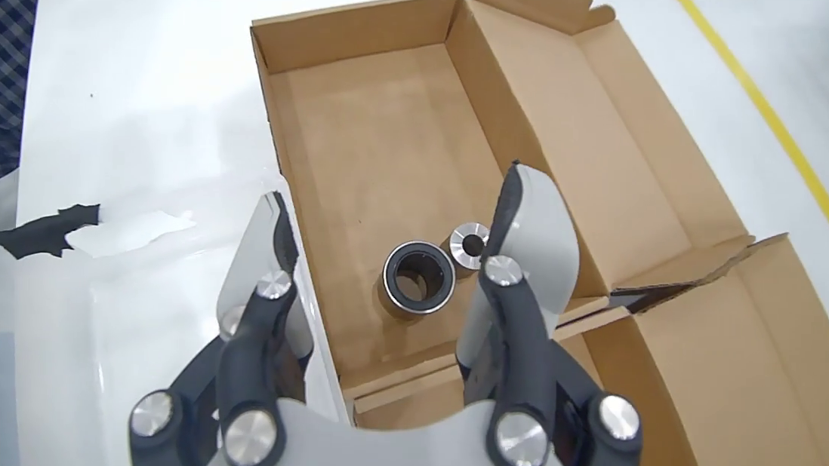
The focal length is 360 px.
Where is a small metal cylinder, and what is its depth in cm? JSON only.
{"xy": [416, 284], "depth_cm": 30.1}
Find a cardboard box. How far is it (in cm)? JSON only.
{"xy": [402, 110], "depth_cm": 37.2}
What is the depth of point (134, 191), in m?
0.321
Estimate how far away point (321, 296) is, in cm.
30.2
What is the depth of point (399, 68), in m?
0.390
